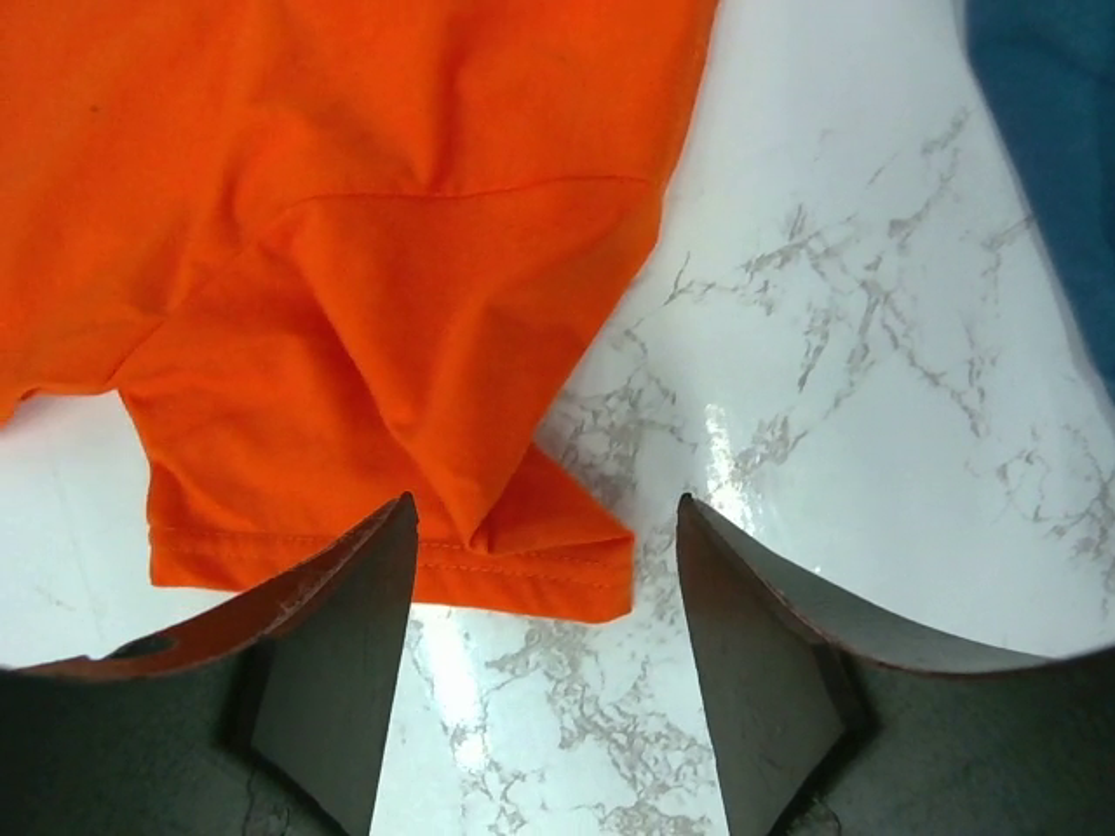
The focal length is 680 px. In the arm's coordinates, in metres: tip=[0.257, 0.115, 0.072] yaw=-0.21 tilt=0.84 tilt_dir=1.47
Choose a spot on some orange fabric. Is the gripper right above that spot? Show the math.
Orange fabric: pixel (338, 234)
Spot straight below the gripper: (567, 486)
Offset right in the image ≈ -0.065 m
Offset up in the image ≈ 0.073 m
Image right, in the arm's axes = (cos(yaw), sin(yaw)) = (cos(-0.21), sin(-0.21)) = (0.978, -0.208)
Image up, in the arm's axes = (-sin(yaw), cos(yaw)) = (0.208, 0.978)
Move = offset right × image right + offset up × image up = -0.065 × (0.978, -0.208) + 0.073 × (0.208, 0.978) = (-0.048, 0.085) m
Target = tip + move = (0.257, 0.115) + (-0.048, 0.085) = (0.209, 0.200) m
Length of the move = √((-0.048)² + 0.085²) = 0.098 m
Lined up (within 0.02 m)? 0.098 ≥ 0.02, so no
